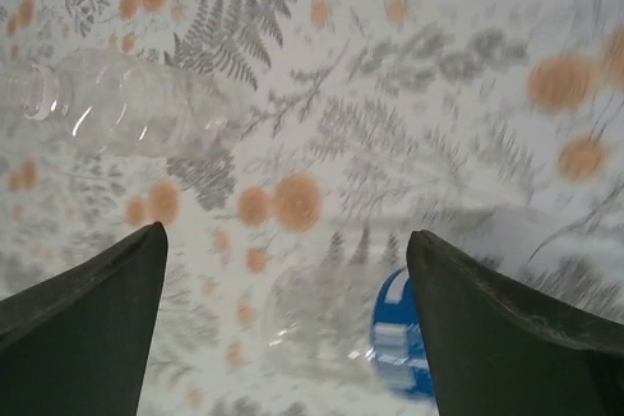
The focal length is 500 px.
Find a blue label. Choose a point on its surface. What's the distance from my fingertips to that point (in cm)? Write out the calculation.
Where the fingertips would meet: pixel (286, 237), depth ~ 14.9 cm
Blue label: pixel (401, 365), depth ~ 23.0 cm
Forward = object depth - fingertip depth = 23.0 - 14.9 = 8.1 cm
Right of the fingertips ~ 5.2 cm
Down from the fingertips ~ 7.0 cm
Distance = sqrt(forward**2 + right**2 + down**2) = sqrt(8.1**2 + 5.2**2 + 7.0**2) = 11.9 cm
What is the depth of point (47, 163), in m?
0.57
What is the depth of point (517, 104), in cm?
26.1
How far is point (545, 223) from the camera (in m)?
0.25
